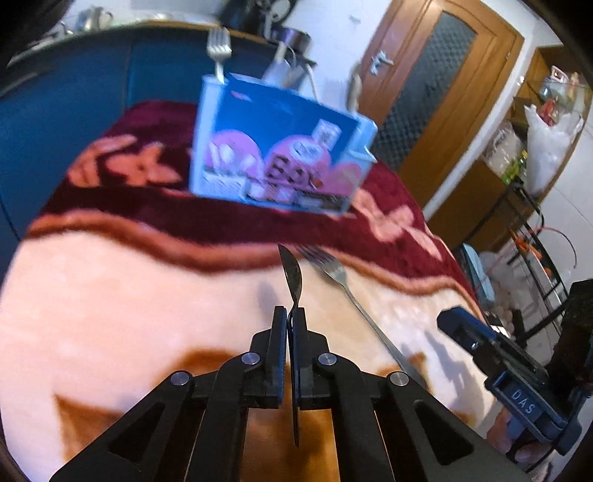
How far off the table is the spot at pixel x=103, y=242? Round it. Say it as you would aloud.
Zero centimetres.
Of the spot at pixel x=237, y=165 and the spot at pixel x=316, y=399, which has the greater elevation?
The spot at pixel x=316, y=399.
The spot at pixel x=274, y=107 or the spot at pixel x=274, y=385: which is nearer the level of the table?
The spot at pixel x=274, y=385.
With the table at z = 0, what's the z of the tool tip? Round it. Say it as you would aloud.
Three centimetres.
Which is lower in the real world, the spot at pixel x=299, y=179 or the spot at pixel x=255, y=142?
The spot at pixel x=299, y=179.
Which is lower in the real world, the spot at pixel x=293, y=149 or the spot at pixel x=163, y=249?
The spot at pixel x=163, y=249.
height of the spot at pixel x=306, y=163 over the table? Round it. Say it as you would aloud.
Five centimetres.
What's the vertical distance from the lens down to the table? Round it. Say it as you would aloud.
Fourteen centimetres.
